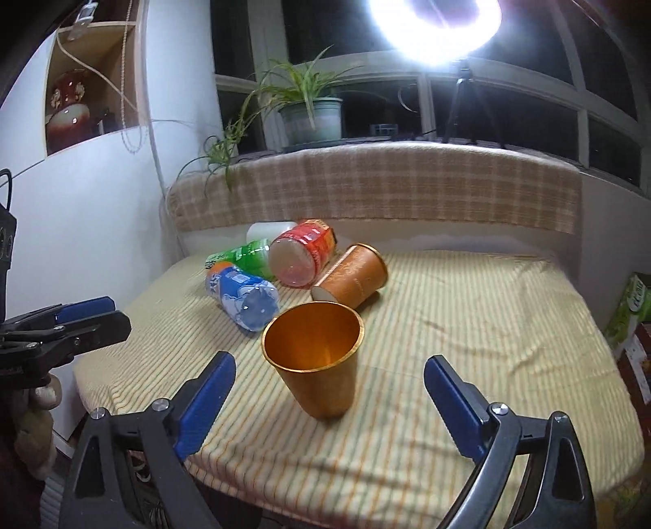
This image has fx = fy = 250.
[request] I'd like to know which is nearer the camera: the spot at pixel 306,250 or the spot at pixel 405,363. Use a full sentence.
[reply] Looking at the spot at pixel 306,250 and the spot at pixel 405,363, what sits nearer the lens is the spot at pixel 405,363.
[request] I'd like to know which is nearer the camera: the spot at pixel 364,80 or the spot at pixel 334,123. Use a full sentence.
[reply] Looking at the spot at pixel 364,80 and the spot at pixel 334,123, what sits nearer the lens is the spot at pixel 334,123.
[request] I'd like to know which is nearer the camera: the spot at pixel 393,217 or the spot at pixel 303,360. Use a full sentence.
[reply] Looking at the spot at pixel 393,217 and the spot at pixel 303,360, what sits nearer the lens is the spot at pixel 303,360.
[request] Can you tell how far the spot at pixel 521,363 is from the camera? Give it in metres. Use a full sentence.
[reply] The camera sees the spot at pixel 521,363 at a depth of 0.195 m.
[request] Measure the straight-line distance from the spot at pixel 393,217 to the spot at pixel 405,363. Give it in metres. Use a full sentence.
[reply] The estimated distance from the spot at pixel 405,363 to the spot at pixel 393,217 is 0.274 m.
